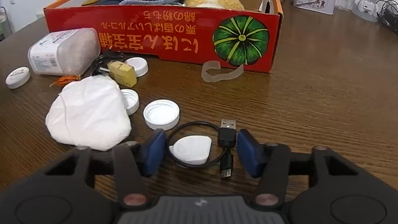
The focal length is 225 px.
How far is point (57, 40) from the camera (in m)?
0.229
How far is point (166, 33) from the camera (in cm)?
24.5
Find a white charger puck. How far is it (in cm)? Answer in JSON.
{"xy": [192, 149], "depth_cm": 15.0}
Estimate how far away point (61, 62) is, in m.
0.218
